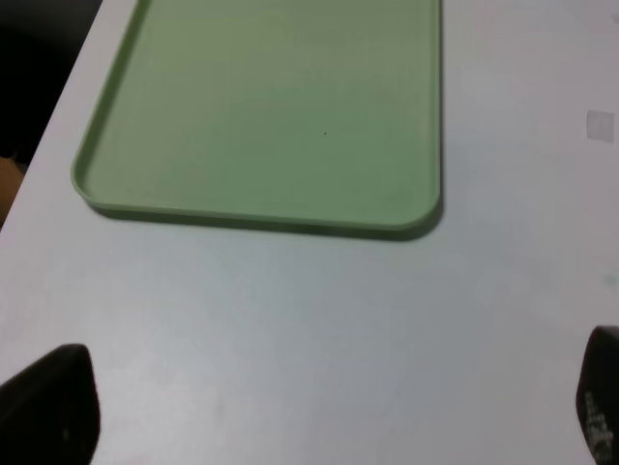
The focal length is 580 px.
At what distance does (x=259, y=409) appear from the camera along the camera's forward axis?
1.134 ft

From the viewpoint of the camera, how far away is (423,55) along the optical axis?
19.12 inches

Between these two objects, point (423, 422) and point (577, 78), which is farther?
point (577, 78)

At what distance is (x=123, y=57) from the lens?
484 mm

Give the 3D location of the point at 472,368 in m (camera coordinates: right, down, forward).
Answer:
(0.095, 0.079, 0.356)

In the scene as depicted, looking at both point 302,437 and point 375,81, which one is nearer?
point 302,437

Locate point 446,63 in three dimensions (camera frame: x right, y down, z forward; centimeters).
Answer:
(10.7, -14.1, 48.2)

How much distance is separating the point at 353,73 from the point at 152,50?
0.17 m

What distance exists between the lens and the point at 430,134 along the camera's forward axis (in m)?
0.44

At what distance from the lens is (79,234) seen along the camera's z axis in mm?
405

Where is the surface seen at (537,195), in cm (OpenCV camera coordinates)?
(15.6, -2.9, 41.6)

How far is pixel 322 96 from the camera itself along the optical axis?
0.47m

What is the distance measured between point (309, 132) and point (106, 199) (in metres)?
0.15

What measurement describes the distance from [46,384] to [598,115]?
1.474ft

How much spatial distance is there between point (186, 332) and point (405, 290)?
0.14m

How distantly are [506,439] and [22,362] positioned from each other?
0.951 feet

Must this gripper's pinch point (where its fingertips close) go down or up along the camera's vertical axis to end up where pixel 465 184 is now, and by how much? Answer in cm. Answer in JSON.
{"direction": "up", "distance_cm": 6.7}

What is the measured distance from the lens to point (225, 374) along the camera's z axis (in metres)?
0.36

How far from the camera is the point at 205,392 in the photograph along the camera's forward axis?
1.151 ft

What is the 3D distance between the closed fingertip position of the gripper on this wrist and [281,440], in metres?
0.23

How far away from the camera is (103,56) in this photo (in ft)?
1.61

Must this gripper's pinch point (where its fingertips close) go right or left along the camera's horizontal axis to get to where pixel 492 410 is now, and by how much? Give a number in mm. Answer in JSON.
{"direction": "right", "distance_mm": 100}

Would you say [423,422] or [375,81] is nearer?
[423,422]

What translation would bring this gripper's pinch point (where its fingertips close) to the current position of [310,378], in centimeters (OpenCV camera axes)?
(-0.6, 5.5, 23.1)

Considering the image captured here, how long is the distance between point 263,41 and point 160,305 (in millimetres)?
246
